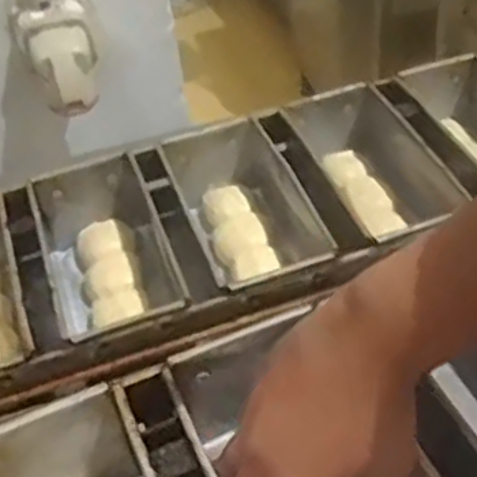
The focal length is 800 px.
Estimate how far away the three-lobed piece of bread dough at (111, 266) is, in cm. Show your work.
Opposite edges: (101, 220), (120, 321)
Actual size ≈ 9.5 cm
Apparent size = √((120 - 101)² + (321 - 220)²) = 103 px
Depth = focal length × actual size / apparent size = 800 × 9.5 / 103 = 73.8 cm
